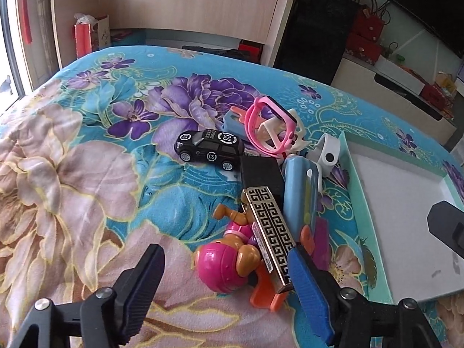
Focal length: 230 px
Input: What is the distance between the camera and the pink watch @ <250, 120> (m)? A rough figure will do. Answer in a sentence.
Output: The estimated depth of the pink watch @ <250, 120> from the camera is 0.24 m.
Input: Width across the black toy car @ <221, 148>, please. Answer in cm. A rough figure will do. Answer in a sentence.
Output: The black toy car @ <221, 148> has a width of 3 cm.
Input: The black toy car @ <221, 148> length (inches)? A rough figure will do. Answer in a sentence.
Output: Along its longest axis, the black toy car @ <221, 148> measures 3 in.
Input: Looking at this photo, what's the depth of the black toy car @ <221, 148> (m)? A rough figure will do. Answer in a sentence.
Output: The black toy car @ <221, 148> lies at roughly 0.22 m from the camera.
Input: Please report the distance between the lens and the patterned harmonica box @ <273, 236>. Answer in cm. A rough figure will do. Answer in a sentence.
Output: From the lens, the patterned harmonica box @ <273, 236> is about 15 cm away.
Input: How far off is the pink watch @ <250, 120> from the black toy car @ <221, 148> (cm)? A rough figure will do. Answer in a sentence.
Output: The actual distance between the black toy car @ <221, 148> and the pink watch @ <250, 120> is close to 5 cm.
